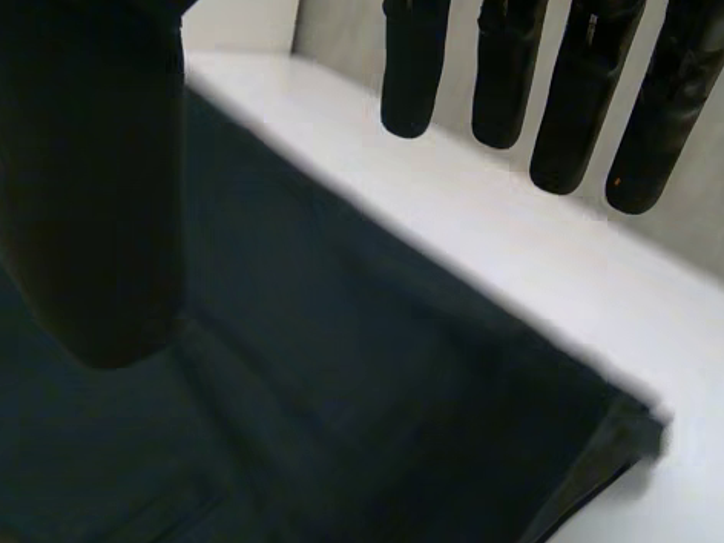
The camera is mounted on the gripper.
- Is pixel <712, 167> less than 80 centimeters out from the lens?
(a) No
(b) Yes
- (b) Yes
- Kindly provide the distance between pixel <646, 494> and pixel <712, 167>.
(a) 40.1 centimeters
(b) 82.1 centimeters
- (a) 40.1 centimeters
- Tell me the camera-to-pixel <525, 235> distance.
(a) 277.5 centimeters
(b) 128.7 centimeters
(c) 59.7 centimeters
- (c) 59.7 centimeters
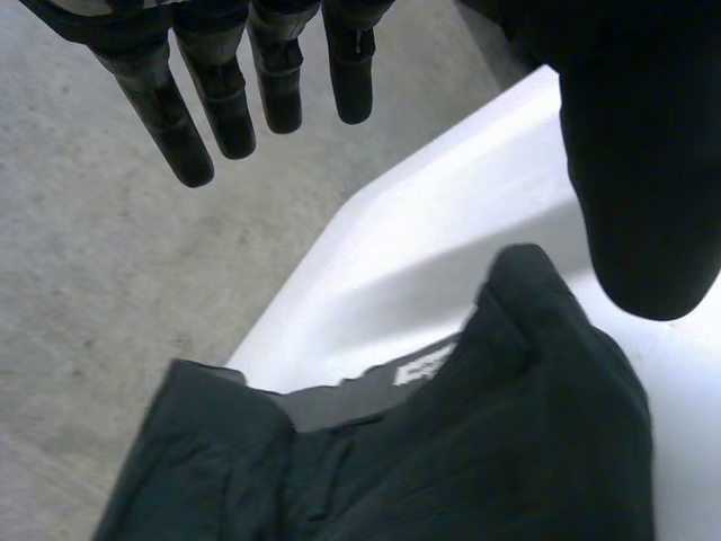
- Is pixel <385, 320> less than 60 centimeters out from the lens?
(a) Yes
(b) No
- (a) Yes
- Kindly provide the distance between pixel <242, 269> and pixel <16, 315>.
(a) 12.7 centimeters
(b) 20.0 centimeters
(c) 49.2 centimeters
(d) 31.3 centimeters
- (d) 31.3 centimeters
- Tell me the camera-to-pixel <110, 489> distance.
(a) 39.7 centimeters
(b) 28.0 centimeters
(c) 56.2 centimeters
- (c) 56.2 centimeters
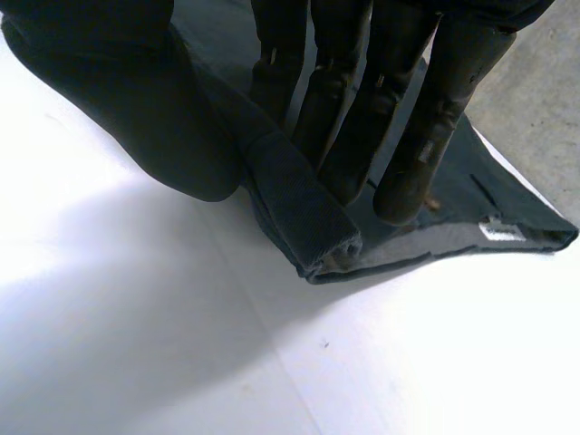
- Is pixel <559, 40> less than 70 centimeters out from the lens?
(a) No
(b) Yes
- (b) Yes
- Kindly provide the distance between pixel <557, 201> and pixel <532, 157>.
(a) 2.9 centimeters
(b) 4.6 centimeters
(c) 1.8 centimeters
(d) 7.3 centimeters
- (d) 7.3 centimeters
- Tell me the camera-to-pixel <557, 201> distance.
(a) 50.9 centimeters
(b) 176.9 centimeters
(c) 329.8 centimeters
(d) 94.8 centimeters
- (a) 50.9 centimeters
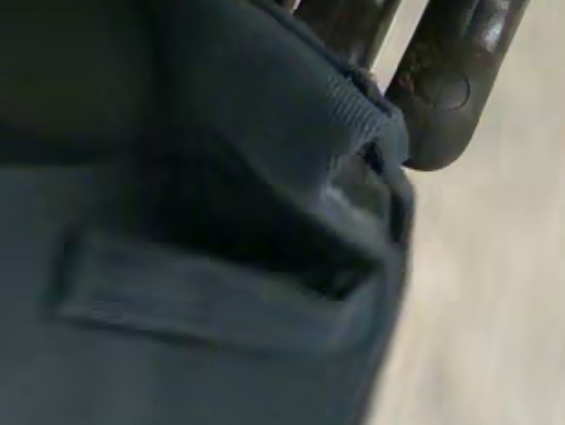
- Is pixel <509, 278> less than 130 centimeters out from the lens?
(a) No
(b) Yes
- (b) Yes
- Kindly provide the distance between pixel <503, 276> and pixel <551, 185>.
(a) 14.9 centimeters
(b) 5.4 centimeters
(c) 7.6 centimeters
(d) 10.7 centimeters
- (c) 7.6 centimeters
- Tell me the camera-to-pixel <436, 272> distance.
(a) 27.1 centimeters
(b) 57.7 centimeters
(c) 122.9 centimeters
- (b) 57.7 centimeters
